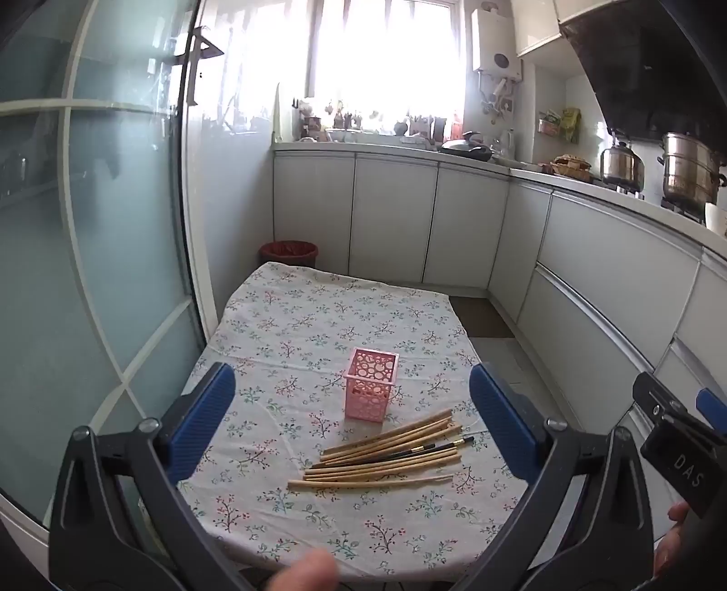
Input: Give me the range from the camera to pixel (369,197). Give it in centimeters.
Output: 125.9 cm
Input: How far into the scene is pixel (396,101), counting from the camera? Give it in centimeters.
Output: 154.8 cm
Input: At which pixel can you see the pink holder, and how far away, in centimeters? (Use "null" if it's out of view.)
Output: (369,384), 38.5 cm
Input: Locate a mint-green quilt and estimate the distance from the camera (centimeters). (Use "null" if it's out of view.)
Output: null
